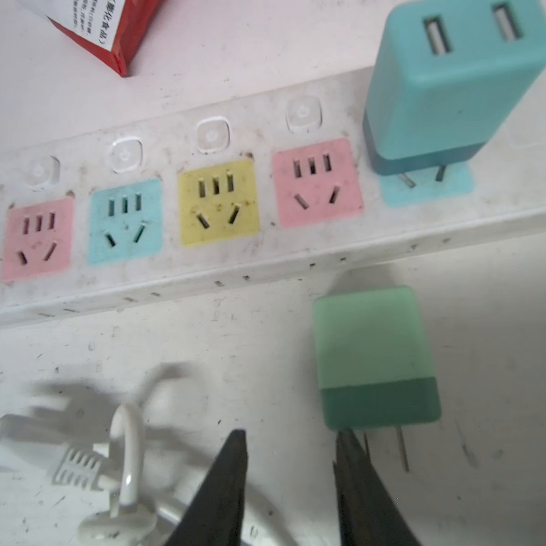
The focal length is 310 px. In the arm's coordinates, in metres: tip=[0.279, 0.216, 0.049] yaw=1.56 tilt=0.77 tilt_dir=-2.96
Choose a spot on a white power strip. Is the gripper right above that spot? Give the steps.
White power strip: at (530, 169)
Where the gripper would land: (304, 420)
Offset right in the picture ≈ 0.092 m
Offset up in the picture ≈ 0.087 m
Picture right, in the arm's axes = (cos(yaw), sin(yaw)) = (cos(1.56), sin(1.56)) = (0.011, 1.000)
Picture up, in the arm's axes = (-sin(yaw), cos(yaw)) = (-1.000, 0.011)
Move = offset right * picture right + offset up * picture up = 0.092 * (0.011, 1.000) + 0.087 * (-1.000, 0.011) = (-0.086, 0.093) m
Target = tip + move = (0.279, 0.216) + (-0.086, 0.093) = (0.193, 0.309) m
Distance to move = sqrt((-0.086)^2 + 0.093^2) = 0.127 m
Lined up (within 0.02 m)? 0.127 >= 0.02, so no
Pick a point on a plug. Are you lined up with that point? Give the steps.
Plug: at (375, 365)
Where the gripper would land: (304, 420)
Offset right in the picture ≈ 0.030 m
Offset up in the picture ≈ 0.021 m
Picture right, in the arm's axes = (cos(yaw), sin(yaw)) = (cos(1.56), sin(1.56)) = (0.011, 1.000)
Picture up, in the arm's axes = (-sin(yaw), cos(yaw)) = (-1.000, 0.011)
Move = offset right * picture right + offset up * picture up = 0.030 * (0.011, 1.000) + 0.021 * (-1.000, 0.011) = (-0.021, 0.030) m
Target = tip + move = (0.279, 0.216) + (-0.021, 0.030) = (0.258, 0.246) m
Distance to move = sqrt((-0.021)^2 + 0.030^2) = 0.037 m
Lined up (within 0.02 m)? 0.037 >= 0.02, so no
